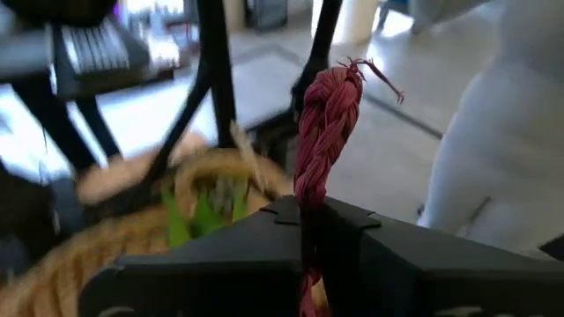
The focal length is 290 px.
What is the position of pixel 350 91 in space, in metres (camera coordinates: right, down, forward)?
(0.023, -0.025, 0.101)

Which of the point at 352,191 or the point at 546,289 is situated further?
the point at 352,191

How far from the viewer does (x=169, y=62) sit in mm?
809

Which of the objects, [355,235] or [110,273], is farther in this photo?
[355,235]

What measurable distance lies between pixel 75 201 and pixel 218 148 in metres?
0.293

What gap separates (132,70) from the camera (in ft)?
2.539

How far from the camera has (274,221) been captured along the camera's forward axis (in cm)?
7.4

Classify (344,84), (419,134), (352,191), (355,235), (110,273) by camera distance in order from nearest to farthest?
1. (110,273)
2. (355,235)
3. (344,84)
4. (352,191)
5. (419,134)

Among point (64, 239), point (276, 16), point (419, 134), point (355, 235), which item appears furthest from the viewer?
point (276, 16)

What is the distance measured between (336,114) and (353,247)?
48 mm

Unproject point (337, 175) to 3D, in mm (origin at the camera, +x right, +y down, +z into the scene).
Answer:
(333, 93, 1802)

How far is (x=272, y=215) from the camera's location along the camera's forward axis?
82 mm

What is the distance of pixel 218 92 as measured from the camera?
492 millimetres

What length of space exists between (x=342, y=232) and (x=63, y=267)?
43.8 centimetres

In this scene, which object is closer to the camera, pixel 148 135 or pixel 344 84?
pixel 344 84

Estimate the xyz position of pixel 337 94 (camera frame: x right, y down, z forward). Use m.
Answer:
(0.019, -0.023, 0.100)

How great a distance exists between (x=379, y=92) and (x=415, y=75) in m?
0.476

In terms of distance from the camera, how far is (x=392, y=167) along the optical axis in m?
1.882

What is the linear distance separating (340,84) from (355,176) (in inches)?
69.43

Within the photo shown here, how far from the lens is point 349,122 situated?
10.3cm

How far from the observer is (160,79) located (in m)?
0.809

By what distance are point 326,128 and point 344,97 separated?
0.041ft

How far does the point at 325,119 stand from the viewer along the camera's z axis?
0.101 meters
